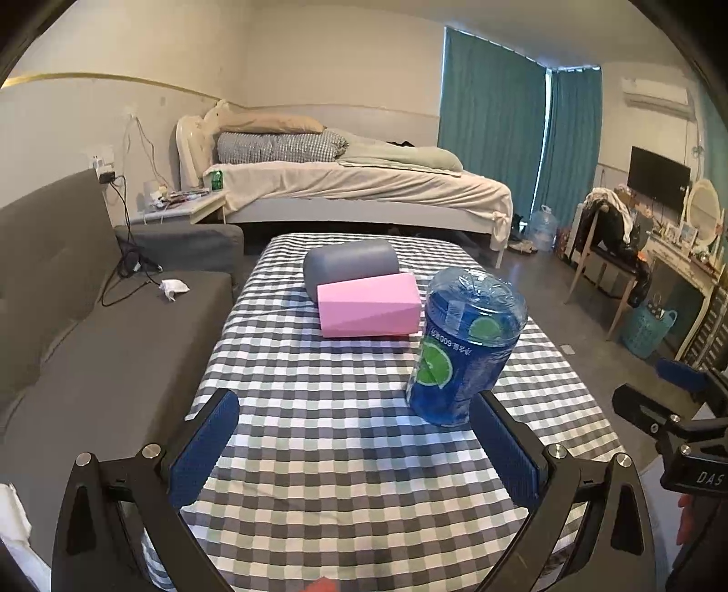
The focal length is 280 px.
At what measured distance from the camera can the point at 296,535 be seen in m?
0.124

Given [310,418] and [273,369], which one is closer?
[310,418]

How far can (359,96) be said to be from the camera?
234.1 centimetres

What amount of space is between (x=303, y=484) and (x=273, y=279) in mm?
289

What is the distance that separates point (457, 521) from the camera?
0.438ft

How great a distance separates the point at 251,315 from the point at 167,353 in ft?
1.247

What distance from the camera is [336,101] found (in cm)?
235.0

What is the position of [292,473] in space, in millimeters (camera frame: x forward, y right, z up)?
(162, -41, -108)

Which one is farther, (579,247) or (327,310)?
(579,247)

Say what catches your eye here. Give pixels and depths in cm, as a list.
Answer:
- checkered table (327,437): 19.0 cm
- pink block (368,309): 26.2 cm
- grey block (350,264): 31.0 cm
- blue cup (464,348): 15.8 cm

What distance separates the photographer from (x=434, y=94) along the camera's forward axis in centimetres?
237.4

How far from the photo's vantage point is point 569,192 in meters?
2.421

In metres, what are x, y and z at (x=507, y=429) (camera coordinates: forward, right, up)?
(0.077, 0.051, -0.039)

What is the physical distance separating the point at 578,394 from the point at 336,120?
3.108m

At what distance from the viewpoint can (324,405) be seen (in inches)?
8.48

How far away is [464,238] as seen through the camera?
2118mm

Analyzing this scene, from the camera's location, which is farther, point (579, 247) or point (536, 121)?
point (536, 121)

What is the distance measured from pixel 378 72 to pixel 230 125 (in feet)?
6.154
